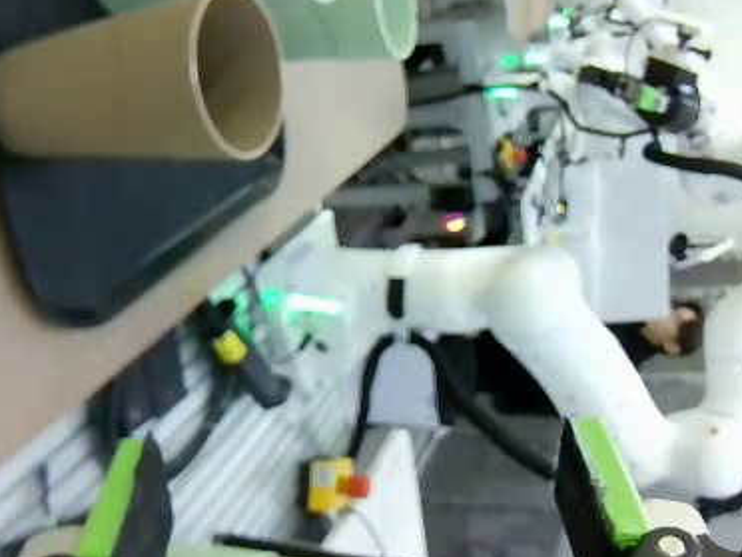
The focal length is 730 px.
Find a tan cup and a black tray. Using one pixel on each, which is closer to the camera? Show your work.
Tan cup: at (172, 78), depth ≈ 31.4 cm
Black tray: at (96, 228), depth ≈ 47.5 cm
Compare the depths: 31.4 < 47.5
Answer: tan cup
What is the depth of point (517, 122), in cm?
232.6
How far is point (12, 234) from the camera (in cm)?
40.1
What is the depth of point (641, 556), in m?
0.090
